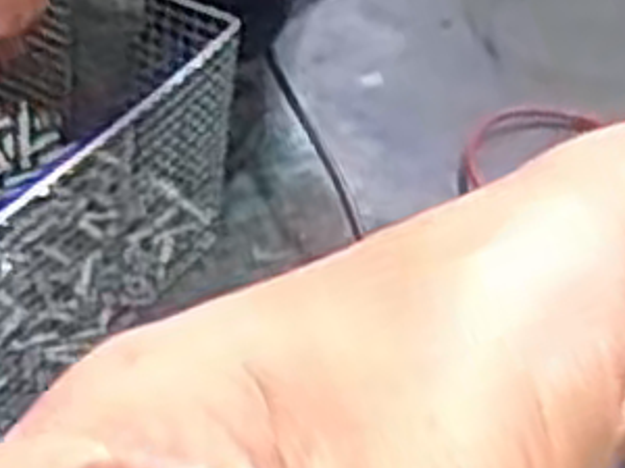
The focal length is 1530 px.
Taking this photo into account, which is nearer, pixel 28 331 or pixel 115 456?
pixel 115 456

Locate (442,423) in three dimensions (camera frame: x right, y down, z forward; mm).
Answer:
(16, 24, 196)

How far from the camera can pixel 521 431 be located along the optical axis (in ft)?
0.66

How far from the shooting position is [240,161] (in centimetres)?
130.7

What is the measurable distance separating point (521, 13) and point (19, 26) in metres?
0.62

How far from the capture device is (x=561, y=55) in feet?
4.92

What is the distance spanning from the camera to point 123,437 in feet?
0.67

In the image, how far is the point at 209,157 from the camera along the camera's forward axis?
3.859 ft

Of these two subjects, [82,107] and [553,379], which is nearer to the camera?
[553,379]

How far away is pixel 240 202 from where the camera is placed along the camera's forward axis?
1.29 m

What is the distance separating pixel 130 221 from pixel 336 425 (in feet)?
3.33

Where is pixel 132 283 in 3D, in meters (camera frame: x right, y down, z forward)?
(-0.138, 0.038, 1.167)

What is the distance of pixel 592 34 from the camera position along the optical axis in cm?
152.1

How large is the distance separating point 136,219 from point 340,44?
0.37 m

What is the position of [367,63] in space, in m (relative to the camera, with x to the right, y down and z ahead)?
(0.052, -0.161, 1.447)

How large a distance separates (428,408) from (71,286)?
0.98m

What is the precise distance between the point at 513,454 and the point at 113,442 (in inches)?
2.06

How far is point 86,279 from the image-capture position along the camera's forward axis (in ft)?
3.82

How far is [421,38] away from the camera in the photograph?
1491 millimetres

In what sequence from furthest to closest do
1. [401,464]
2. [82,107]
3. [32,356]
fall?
[82,107], [32,356], [401,464]

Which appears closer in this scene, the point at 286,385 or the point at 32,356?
the point at 286,385

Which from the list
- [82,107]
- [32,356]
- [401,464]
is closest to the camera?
[401,464]

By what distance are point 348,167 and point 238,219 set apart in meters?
0.13
